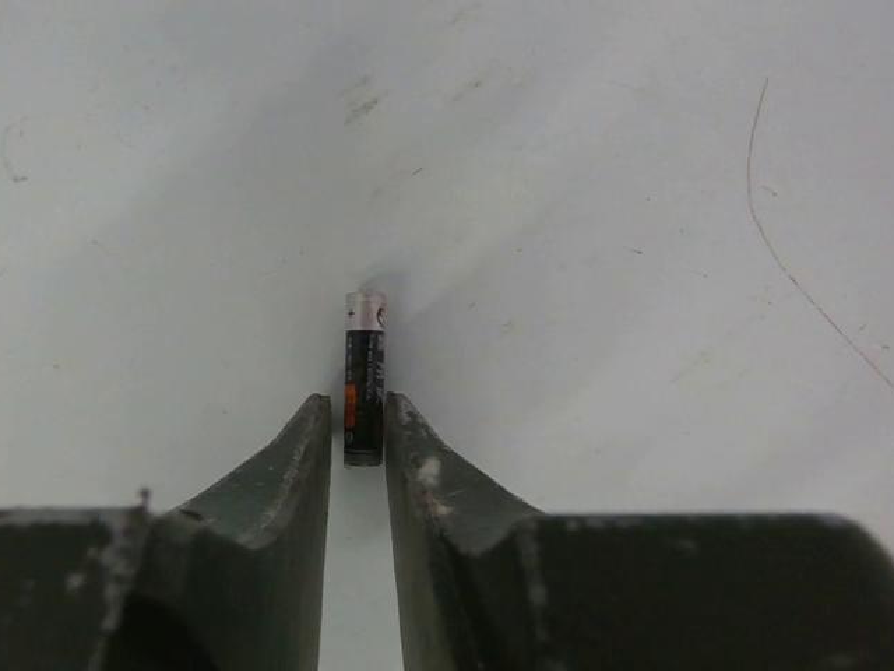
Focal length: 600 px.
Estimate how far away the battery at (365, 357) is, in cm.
14.4
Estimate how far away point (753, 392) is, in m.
0.15
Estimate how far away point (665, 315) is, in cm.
15.3
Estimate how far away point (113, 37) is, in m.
0.16
